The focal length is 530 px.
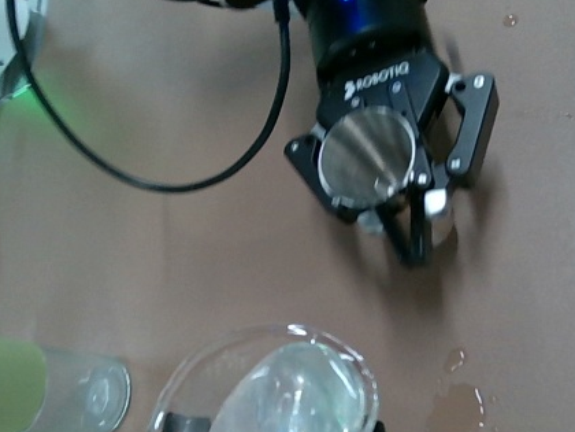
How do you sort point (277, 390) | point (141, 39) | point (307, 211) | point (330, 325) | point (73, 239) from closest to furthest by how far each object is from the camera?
1. point (277, 390)
2. point (330, 325)
3. point (307, 211)
4. point (73, 239)
5. point (141, 39)

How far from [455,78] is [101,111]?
18.21 inches

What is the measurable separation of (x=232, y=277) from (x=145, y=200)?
14.7cm

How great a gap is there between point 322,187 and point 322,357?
0.122 m

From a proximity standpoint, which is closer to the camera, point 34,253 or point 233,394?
point 233,394

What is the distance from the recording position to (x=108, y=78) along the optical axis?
648 millimetres

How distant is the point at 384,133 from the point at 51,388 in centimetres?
31.7

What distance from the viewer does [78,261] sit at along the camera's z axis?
56.2cm

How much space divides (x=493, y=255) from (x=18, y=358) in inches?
13.54

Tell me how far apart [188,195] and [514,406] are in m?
0.336

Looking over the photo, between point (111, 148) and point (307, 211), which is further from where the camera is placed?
point (111, 148)

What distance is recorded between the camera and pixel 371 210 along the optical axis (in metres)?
0.265

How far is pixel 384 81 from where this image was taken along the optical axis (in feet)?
0.937

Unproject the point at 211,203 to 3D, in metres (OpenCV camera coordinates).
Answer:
(-0.068, -0.010, 0.489)

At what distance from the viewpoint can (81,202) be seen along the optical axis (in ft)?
1.948

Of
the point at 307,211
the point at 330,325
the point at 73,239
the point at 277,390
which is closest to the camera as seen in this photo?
the point at 277,390

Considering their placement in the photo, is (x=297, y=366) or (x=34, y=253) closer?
(x=297, y=366)

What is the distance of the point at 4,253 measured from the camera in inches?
25.11

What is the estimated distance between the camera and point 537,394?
0.294m

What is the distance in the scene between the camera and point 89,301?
1.744 feet

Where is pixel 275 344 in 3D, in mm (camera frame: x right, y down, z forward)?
(-4, 47, 193)

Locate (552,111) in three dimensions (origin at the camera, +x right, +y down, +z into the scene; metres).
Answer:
(0.178, -0.070, 0.349)

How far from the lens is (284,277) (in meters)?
0.419
